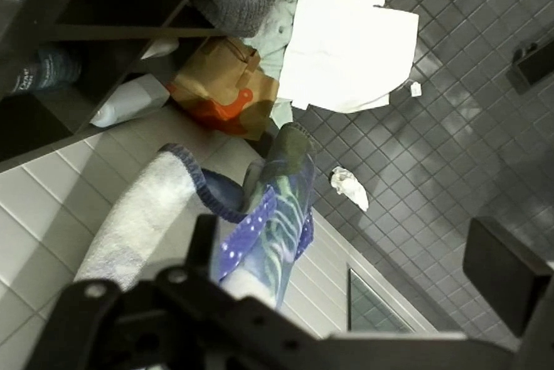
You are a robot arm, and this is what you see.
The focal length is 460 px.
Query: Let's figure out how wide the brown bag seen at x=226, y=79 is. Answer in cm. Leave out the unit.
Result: 21.5
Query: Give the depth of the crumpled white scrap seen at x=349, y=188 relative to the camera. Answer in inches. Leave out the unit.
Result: 51.5
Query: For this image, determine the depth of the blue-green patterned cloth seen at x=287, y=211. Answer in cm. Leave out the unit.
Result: 57.1
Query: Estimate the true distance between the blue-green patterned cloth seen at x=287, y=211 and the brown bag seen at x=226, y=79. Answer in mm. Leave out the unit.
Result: 519
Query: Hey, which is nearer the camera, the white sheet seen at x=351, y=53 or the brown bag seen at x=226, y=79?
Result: brown bag
